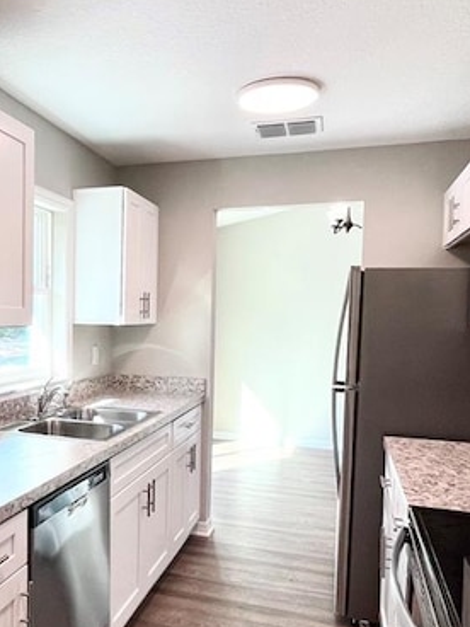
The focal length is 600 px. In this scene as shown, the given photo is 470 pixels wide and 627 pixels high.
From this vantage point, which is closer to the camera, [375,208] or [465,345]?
[465,345]

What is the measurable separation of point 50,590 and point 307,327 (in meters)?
5.64

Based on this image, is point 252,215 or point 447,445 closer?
point 447,445

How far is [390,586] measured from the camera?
2240 mm

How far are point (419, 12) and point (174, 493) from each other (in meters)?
2.45

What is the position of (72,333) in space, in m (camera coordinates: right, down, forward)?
(-0.99, 0.12, 3.49)

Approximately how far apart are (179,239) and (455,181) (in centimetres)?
165

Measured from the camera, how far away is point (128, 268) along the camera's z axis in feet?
11.5

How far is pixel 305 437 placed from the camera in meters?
7.14

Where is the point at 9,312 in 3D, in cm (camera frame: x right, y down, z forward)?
(-85, 0, 213)

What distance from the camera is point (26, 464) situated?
1.95 meters

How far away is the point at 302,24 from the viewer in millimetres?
2260

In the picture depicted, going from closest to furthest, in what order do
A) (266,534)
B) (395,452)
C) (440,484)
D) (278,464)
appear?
(440,484), (395,452), (266,534), (278,464)

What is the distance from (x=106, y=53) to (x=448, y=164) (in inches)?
89.1

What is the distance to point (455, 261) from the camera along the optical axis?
3871 mm

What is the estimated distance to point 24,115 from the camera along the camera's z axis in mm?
2947

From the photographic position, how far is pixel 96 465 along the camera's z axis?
6.85 feet

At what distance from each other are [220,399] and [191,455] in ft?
12.5

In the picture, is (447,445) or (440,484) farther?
(447,445)

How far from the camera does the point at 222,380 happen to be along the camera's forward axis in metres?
7.46

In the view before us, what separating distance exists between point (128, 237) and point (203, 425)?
134cm

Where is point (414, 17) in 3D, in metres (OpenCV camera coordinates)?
(0.58, -1.00, 2.27)

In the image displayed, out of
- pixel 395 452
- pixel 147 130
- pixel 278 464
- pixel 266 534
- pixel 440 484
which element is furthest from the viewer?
pixel 278 464
